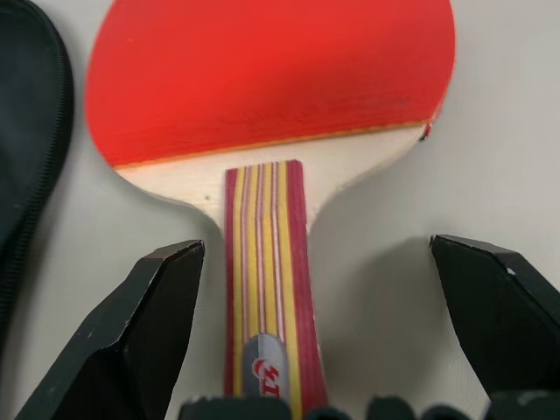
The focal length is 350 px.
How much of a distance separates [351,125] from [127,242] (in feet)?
0.297

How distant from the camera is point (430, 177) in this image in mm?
117

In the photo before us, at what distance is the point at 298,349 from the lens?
0.083 m

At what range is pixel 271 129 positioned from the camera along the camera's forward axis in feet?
0.374

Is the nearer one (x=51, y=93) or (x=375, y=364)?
(x=375, y=364)

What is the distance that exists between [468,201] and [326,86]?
0.060m

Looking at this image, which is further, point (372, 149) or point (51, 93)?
point (51, 93)

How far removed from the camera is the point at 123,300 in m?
0.065

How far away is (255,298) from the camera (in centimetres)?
9.0

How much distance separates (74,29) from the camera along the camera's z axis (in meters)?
0.163

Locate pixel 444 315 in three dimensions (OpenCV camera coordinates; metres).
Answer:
(0.048, 0.030, 0.098)

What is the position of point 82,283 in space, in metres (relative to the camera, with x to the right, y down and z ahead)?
(-0.071, 0.027, 0.125)

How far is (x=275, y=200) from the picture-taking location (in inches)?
4.05

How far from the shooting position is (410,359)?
9.5 centimetres

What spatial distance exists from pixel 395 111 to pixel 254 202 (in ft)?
0.171

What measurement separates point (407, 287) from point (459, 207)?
1.28 inches

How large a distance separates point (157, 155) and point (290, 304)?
70 millimetres

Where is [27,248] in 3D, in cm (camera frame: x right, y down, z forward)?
(-9.3, 1.4, 12.8)

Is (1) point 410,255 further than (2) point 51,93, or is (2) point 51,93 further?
(2) point 51,93

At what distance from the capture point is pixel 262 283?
92 mm

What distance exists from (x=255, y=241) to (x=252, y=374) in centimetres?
3.4
